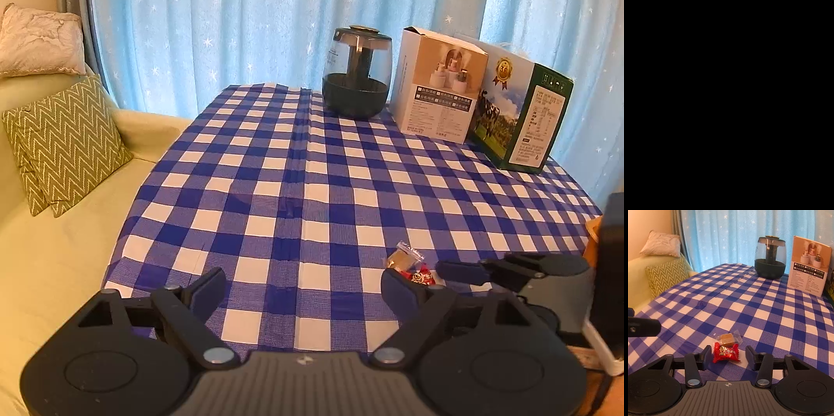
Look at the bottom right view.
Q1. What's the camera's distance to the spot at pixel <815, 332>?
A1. 7.7 inches

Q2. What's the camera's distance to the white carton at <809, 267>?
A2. 11.8 inches

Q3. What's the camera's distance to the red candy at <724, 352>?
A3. 6.1 inches

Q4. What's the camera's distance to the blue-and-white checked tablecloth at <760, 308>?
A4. 10.3 inches

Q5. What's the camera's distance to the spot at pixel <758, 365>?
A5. 3.5 inches

